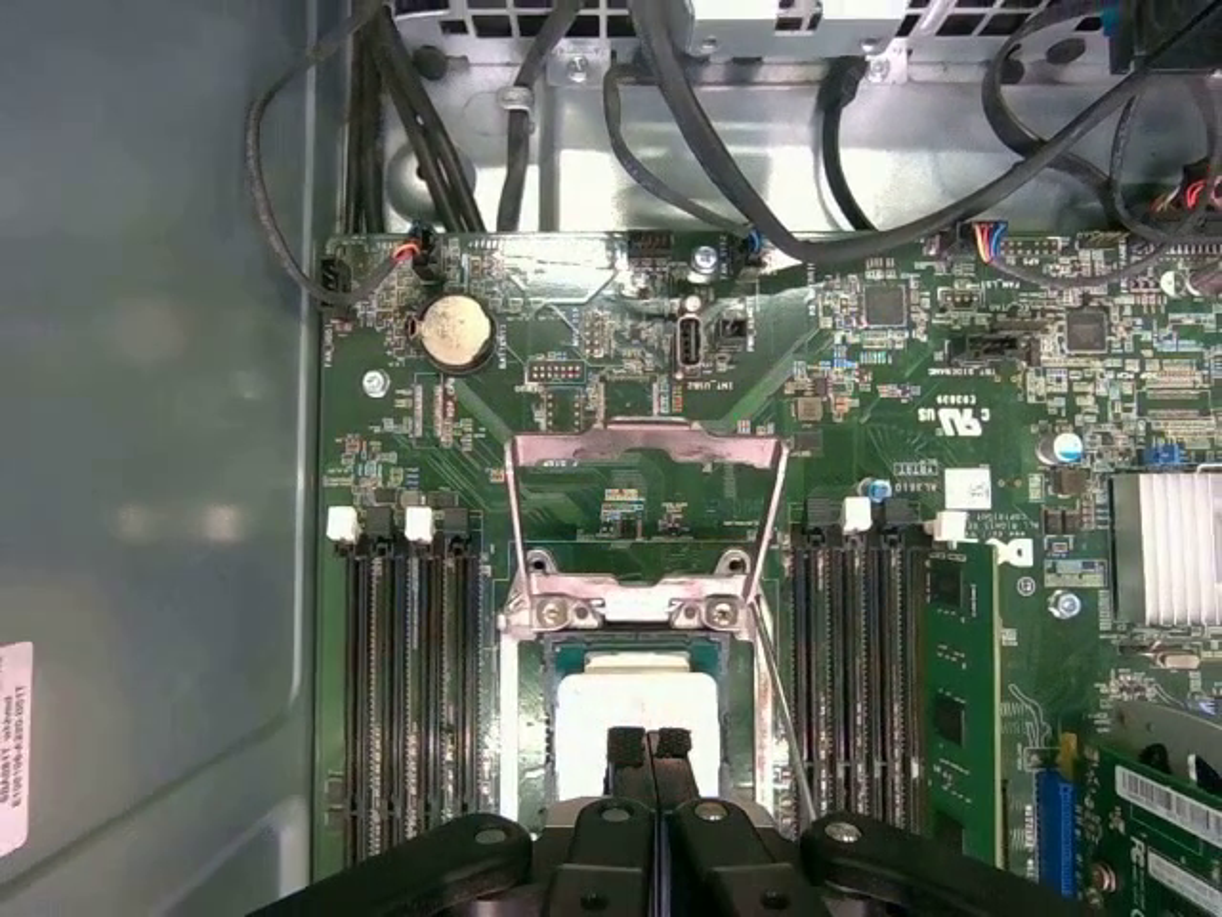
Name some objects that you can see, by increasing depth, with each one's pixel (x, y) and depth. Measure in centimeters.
black cable: [657, 50], 15.3 cm
blue connector: [1056, 797], 20.1 cm
silver heat sink: [1167, 526], 20.2 cm
black cable: [1005, 125], 20.7 cm
black RAM slot: [398, 703], 20.7 cm
black RAM slot: [358, 780], 20.9 cm
blue connector: [1163, 453], 20.9 cm
black RAM slot: [432, 631], 21.0 cm
black RAM slot: [461, 562], 21.1 cm
green circuit board: [997, 415], 21.5 cm
black cable: [388, 58], 22.7 cm
black cable: [839, 88], 22.7 cm
black cable: [405, 73], 22.8 cm
black cable: [613, 75], 22.8 cm
black cable: [352, 220], 23.1 cm
black cable: [510, 201], 23.3 cm

